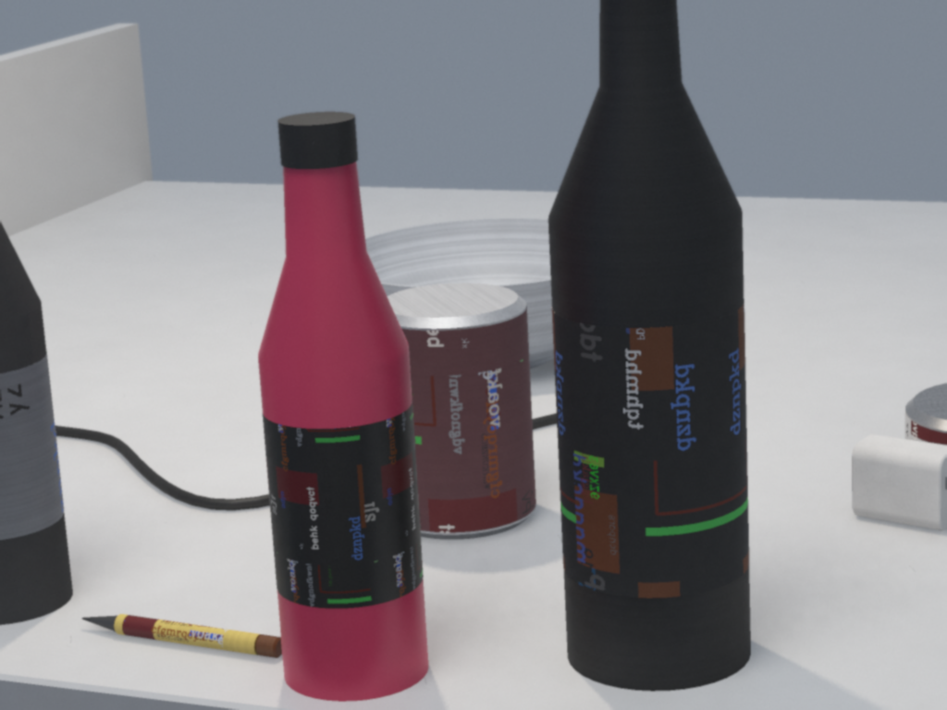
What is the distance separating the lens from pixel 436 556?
1.03 metres

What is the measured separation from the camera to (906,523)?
1035 millimetres

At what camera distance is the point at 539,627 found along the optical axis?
3.093ft

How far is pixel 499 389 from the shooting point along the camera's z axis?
40.69 inches

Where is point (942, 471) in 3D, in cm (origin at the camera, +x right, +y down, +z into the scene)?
(21.7, 5.4, 101.7)

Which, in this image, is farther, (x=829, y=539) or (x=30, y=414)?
(x=829, y=539)

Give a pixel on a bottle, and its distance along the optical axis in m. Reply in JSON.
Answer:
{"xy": [339, 437], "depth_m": 0.850}

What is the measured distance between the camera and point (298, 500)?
2.826 feet

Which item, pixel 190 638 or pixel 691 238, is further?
pixel 190 638

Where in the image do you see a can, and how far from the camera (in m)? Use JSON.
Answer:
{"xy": [470, 407], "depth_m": 1.029}

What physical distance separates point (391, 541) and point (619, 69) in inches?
8.08

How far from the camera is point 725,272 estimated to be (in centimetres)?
84.0

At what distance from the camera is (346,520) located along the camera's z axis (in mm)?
859

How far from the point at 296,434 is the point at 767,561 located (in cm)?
26.0

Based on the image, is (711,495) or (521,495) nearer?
(711,495)

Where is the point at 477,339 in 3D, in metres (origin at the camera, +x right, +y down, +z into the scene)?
(0.002, -0.007, 1.022)

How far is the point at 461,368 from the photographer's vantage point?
1.02m

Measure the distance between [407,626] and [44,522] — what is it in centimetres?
19.3

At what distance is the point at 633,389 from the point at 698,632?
10.5cm
